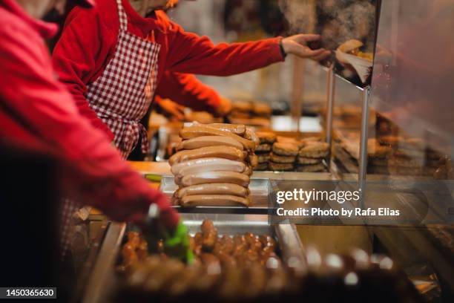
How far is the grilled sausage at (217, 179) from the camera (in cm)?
277.0
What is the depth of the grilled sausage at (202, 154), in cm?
284.4
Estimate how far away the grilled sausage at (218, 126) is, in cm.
306.4
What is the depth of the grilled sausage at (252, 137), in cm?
313.3
